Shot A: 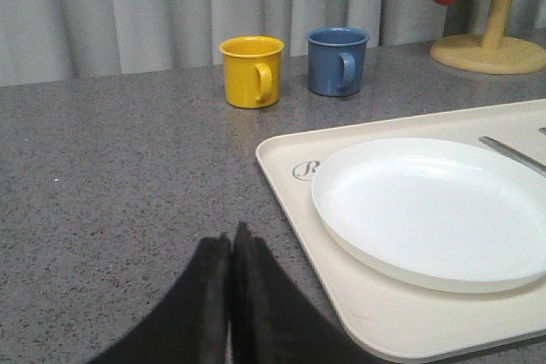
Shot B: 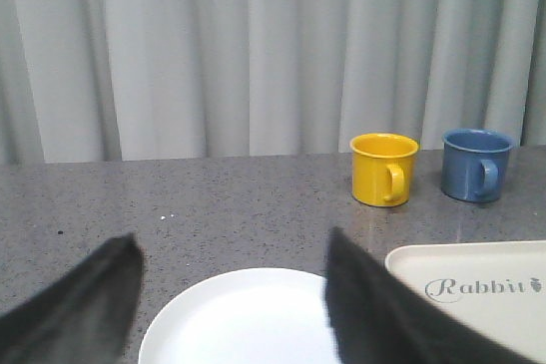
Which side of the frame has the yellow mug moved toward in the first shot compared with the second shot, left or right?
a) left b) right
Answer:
a)
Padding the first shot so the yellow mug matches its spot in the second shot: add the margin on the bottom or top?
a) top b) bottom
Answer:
a)
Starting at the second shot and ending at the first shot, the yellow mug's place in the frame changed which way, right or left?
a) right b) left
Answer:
b)
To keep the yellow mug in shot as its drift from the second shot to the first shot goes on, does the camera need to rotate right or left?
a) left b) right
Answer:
a)
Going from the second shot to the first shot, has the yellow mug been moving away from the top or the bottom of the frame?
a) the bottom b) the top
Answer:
a)
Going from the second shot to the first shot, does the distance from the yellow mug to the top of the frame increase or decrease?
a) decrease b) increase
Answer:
a)
